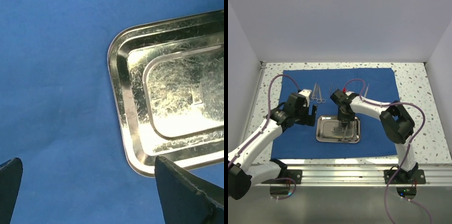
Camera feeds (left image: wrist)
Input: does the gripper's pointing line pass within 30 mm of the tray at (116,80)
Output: no
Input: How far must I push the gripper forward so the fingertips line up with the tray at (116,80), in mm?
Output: 122
